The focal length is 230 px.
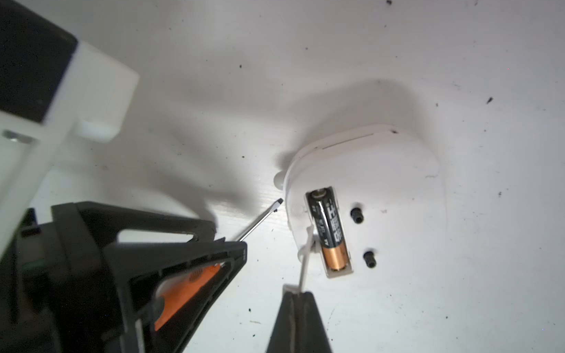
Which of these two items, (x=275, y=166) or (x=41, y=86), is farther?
(x=275, y=166)

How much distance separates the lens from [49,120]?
8.0 cm

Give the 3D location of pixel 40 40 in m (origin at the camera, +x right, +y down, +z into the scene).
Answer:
(-0.075, -0.039, 0.075)

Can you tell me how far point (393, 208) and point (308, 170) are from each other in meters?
0.052

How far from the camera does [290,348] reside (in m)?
0.068

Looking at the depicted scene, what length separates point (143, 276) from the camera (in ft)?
0.318

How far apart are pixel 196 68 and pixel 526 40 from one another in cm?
19.6

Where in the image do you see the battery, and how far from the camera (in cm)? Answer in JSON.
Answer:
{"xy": [328, 232], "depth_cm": 13.3}

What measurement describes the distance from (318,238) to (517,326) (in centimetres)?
22.4

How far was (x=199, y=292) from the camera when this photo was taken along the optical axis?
5.26 inches

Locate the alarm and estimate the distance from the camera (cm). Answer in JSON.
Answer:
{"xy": [389, 190], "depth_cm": 12.2}

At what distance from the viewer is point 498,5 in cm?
12.2

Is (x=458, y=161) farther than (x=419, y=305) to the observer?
No

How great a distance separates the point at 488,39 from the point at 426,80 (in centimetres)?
3.9

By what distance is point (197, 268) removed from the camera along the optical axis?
12.1 cm

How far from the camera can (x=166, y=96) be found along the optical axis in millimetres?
151

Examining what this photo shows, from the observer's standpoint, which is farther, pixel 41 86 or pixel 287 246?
pixel 287 246

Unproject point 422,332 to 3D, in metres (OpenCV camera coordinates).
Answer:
(0.130, 0.134, 0.209)

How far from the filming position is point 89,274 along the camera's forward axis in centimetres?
8.5
